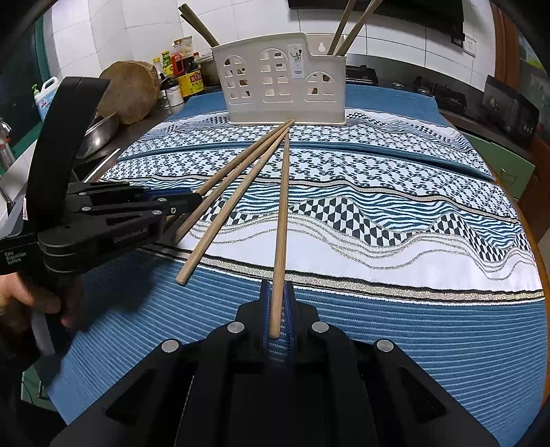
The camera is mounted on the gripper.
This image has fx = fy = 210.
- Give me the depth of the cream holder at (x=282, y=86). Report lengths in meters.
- About 0.241 m.
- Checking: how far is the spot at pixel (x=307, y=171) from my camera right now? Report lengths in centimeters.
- About 20.5 cm.
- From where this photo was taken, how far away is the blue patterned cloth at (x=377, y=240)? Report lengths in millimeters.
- About 144 mm.
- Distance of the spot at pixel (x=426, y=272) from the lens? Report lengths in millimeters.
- About 120 mm.
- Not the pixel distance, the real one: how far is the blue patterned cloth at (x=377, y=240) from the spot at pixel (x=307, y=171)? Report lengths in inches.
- About 4.0 in.
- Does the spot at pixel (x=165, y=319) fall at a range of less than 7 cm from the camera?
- No.
